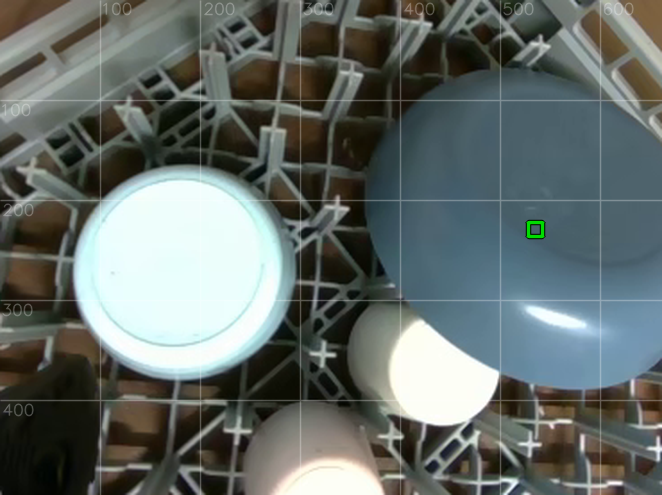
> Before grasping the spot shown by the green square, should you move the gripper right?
Yes.
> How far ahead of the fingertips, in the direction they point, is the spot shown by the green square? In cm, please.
Around 17.5 cm.
